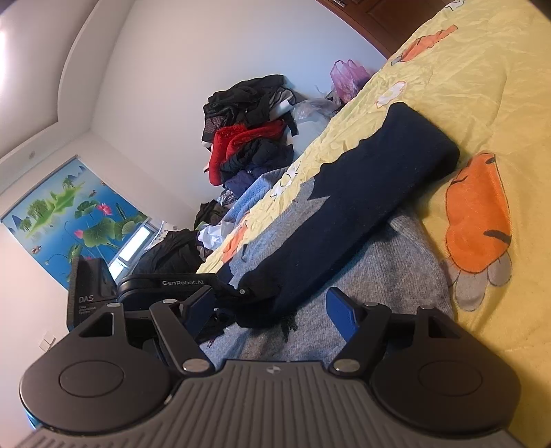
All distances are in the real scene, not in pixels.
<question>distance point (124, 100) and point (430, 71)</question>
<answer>approx. 3.12 meters</answer>
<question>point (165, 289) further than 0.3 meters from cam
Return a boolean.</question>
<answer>false</answer>
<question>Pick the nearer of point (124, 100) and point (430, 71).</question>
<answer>point (430, 71)</answer>
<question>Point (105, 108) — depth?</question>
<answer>approx. 2.42 meters</answer>
